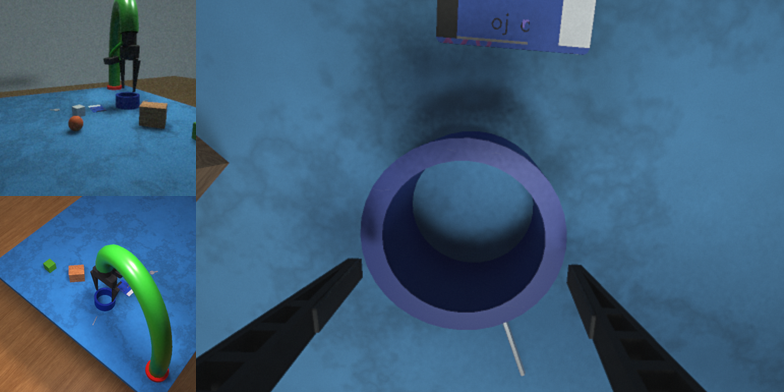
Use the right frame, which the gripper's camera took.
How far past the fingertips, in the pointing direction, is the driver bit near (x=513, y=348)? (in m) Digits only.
0.06
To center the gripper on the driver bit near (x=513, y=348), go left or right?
right
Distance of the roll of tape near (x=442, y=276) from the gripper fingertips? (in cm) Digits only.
6
